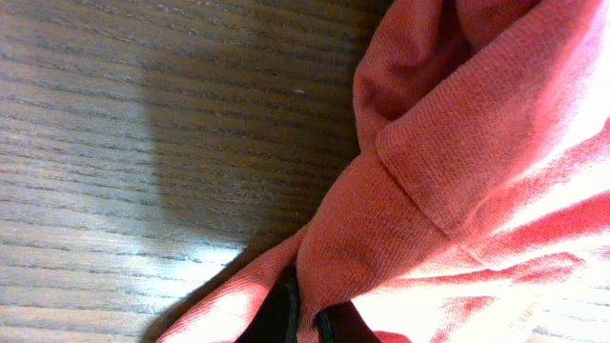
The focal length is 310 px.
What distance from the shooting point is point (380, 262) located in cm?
8.3

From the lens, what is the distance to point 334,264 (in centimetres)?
8.4

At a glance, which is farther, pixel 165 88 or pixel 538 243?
pixel 538 243

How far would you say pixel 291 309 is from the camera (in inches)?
2.67

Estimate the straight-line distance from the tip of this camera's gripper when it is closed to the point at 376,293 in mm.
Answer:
26

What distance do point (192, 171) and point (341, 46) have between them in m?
0.053

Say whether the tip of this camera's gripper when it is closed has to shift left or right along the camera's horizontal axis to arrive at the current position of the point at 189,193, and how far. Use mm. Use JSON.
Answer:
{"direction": "left", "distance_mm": 33}

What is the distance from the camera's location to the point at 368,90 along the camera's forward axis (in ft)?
0.271

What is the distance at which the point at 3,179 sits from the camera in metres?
0.080

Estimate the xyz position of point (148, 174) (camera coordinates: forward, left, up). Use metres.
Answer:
(0.085, 0.044, -0.001)

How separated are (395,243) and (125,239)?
78mm

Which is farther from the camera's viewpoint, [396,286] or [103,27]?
[396,286]

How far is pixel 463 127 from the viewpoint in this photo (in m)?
0.076

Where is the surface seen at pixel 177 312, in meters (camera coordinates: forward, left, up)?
(0.102, 0.043, -0.046)

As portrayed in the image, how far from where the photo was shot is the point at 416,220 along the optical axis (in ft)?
0.270

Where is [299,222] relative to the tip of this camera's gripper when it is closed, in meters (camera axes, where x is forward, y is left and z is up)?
(0.002, 0.001, 0.018)

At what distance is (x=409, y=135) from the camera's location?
3.03 inches

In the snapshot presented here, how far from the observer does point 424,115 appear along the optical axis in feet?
0.250

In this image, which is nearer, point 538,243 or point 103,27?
point 103,27

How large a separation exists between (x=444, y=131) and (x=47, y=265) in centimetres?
11.7

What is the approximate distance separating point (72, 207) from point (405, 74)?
9.8 centimetres

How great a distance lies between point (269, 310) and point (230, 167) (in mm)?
41

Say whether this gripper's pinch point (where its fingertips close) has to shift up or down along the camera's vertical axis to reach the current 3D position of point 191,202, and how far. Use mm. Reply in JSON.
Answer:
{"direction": "up", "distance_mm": 25}

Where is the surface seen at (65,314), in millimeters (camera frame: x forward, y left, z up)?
(96, 76, -45)
